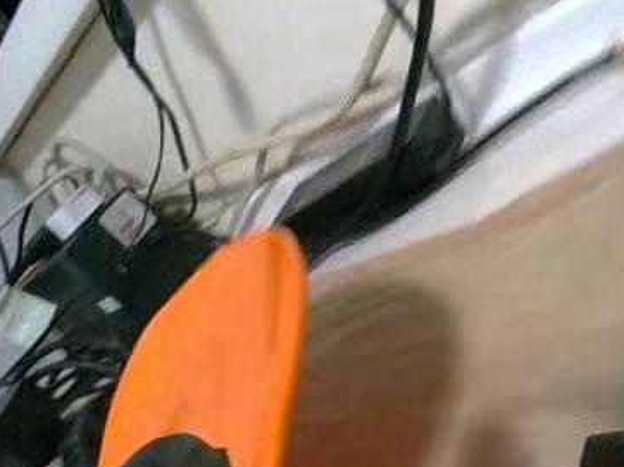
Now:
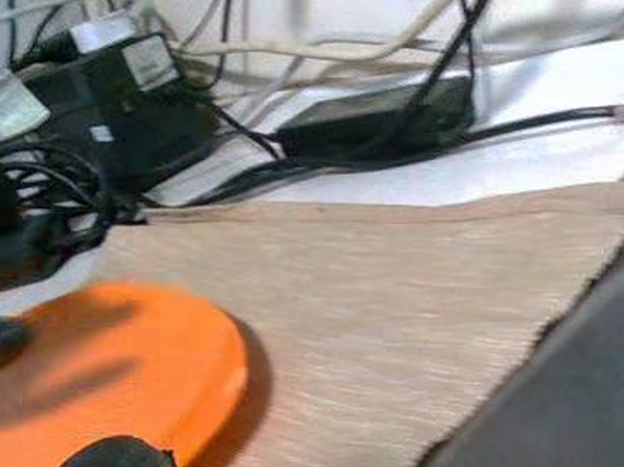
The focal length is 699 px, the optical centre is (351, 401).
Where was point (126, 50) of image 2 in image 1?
[102, 219]
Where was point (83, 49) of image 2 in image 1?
[63, 235]
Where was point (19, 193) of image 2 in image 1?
[55, 396]
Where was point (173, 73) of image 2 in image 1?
[151, 218]
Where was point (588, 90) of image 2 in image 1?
[574, 46]
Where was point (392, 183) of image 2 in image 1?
[408, 232]
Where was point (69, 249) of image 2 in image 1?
hidden
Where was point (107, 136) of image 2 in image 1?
[116, 305]
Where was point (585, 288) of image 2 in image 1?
out of view
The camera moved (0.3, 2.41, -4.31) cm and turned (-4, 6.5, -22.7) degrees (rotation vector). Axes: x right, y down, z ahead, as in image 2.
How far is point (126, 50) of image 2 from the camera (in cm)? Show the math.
Match in image 1: (102, 219)
Lens distortion: small
Corrected for the turn = (102, 219) rotated by (4, -6.5, 22.7) degrees = (111, 53)
Shift in x = 111 - 126 = -15 px
Pixels from centre = 111 - 351 = -240 px
Depth = (focal length × move right - pixels from centre × move ahead) / shift = (699 × 0.3 - (-240) × (-4.31)) / (-15) = (209.7 - 1034.4) / (-15) = -824.7 / (-15) = 55.0 cm
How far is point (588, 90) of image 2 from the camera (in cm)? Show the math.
Match in image 1: (574, 46)
Lens distortion: small
Corrected for the turn = (574, 46) rotated by (4, -6.5, 22.7) degrees = (624, 99)
Shift in x = 624 - 588 = 36 px
Pixels from centre = 624 - 351 = 273 px
Depth = (focal length × move right - pixels from centre × move ahead) / shift = (699 × 0.3 - 273 × (-4.31)) / 36 = (209.7 - (-1176.63)) / 36 = 1386.33 / 36 = 38.5 cm
